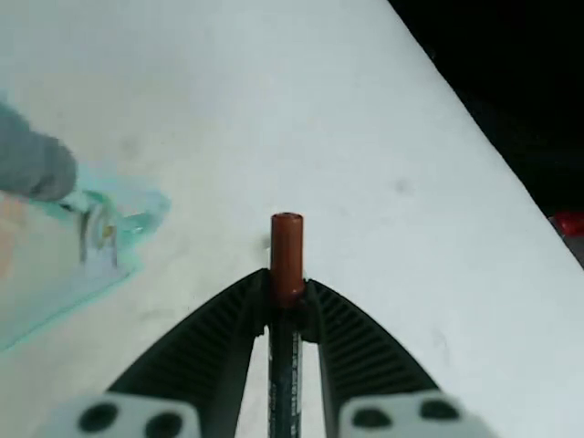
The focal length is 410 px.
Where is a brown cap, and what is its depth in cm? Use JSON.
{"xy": [286, 265], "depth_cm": 12.5}
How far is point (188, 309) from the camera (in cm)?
29.4
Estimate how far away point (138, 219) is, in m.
0.290
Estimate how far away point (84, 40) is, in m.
0.292
